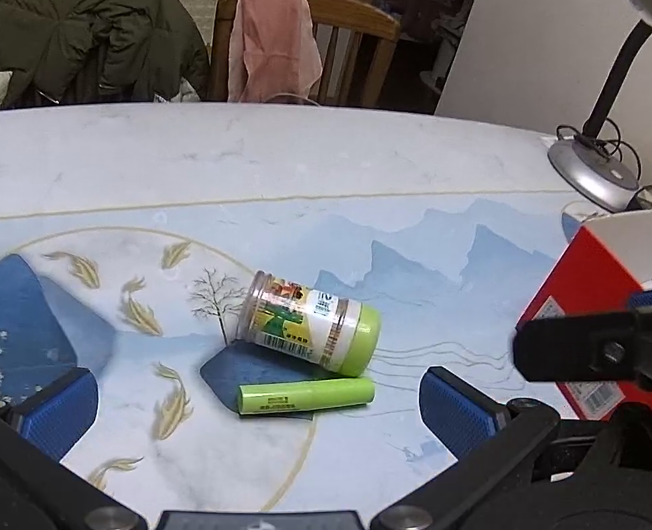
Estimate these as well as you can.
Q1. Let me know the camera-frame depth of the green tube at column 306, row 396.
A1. 27.6cm

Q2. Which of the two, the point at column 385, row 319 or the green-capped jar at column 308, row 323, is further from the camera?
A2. the point at column 385, row 319

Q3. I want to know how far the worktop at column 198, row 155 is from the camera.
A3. 45.3cm

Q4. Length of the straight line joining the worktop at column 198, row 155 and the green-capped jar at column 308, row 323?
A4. 24.3cm

